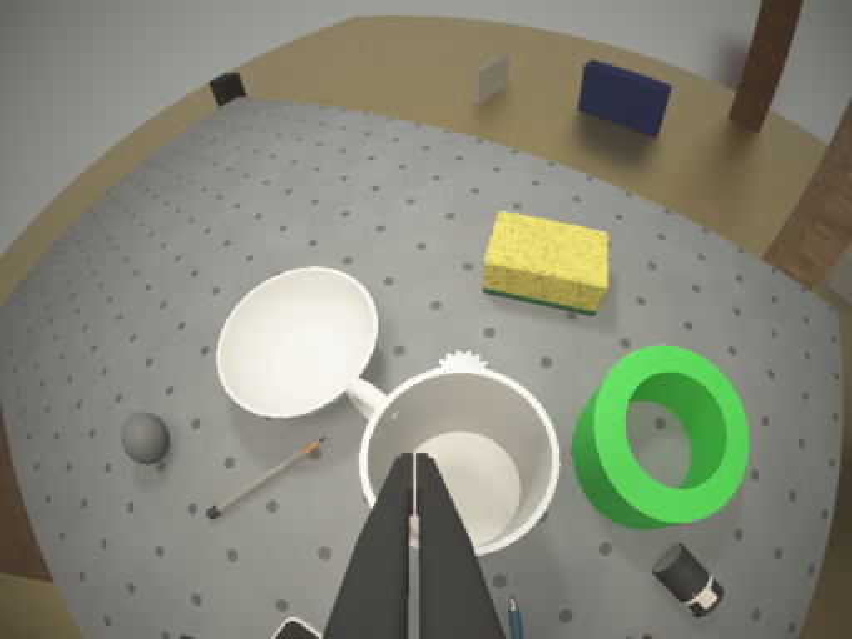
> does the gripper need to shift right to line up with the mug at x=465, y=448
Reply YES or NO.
YES
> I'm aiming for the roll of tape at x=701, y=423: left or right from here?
right
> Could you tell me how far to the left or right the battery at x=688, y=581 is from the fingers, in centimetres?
16.1 cm to the right
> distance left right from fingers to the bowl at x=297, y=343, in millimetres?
96 mm to the left
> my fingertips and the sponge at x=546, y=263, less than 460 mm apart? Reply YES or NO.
YES
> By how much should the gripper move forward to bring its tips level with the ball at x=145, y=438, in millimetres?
around 64 mm
